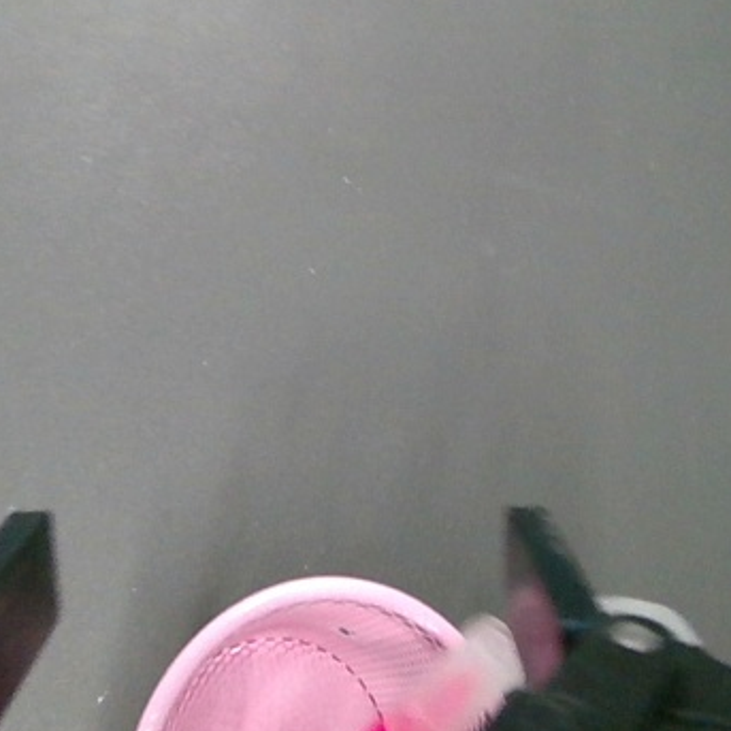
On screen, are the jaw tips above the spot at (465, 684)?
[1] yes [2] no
1
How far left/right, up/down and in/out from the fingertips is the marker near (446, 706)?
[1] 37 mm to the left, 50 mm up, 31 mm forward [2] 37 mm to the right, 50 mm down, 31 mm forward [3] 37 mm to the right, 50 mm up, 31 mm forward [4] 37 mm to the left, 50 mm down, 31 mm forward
2
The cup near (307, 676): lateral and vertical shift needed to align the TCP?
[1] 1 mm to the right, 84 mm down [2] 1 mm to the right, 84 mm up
1
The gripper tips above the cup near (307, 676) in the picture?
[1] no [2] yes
2
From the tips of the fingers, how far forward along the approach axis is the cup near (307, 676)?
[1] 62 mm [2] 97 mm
2
